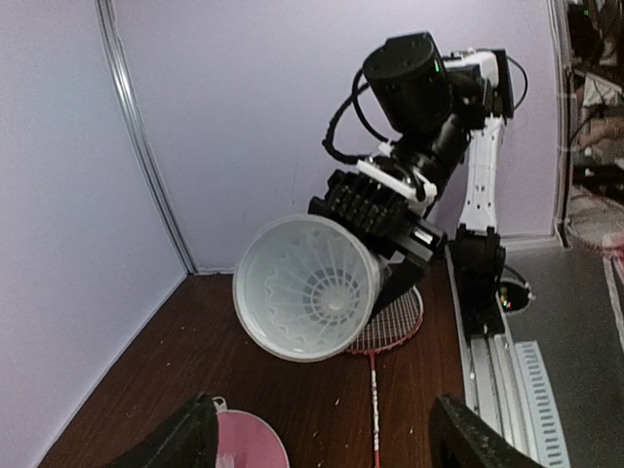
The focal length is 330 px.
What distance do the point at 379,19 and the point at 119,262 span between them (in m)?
0.805

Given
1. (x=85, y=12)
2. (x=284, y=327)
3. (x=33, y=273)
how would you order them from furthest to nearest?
(x=85, y=12), (x=33, y=273), (x=284, y=327)

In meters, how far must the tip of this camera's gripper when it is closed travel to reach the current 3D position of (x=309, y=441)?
0.368

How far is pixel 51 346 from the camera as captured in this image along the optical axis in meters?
0.491

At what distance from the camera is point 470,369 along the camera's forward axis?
431 mm

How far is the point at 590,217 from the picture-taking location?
63.1 centimetres

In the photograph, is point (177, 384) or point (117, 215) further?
point (117, 215)

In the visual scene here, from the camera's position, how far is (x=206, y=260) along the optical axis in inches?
37.39

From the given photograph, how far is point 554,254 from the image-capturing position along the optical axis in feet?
1.941

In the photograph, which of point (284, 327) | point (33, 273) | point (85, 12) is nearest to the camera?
point (284, 327)

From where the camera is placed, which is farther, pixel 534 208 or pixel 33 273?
pixel 534 208

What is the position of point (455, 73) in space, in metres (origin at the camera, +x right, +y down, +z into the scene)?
(0.129, -0.163, 0.266)

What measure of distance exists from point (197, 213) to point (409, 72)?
31.05 inches

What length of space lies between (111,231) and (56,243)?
0.163m

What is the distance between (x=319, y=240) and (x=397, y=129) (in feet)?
0.463

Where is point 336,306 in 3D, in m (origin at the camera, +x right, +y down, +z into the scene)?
(0.008, 0.030, 0.155)

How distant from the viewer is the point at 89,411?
1.587ft

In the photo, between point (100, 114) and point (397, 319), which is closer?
point (397, 319)

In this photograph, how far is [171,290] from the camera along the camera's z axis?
0.876 m

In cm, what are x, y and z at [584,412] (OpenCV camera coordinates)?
(34.7, 22.2, 29.6)

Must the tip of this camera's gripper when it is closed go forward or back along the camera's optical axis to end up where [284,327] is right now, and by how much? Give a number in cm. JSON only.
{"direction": "forward", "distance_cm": 5.9}

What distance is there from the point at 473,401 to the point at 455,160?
0.329 m

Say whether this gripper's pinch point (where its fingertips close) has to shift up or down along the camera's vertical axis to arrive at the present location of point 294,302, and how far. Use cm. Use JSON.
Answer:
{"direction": "up", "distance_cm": 2.4}

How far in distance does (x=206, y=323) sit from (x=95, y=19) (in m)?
0.857

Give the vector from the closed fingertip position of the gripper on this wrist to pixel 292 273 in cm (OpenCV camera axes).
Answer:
(-1.5, -3.9, 6.6)

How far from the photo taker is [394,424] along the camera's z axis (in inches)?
15.22

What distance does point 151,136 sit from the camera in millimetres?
786
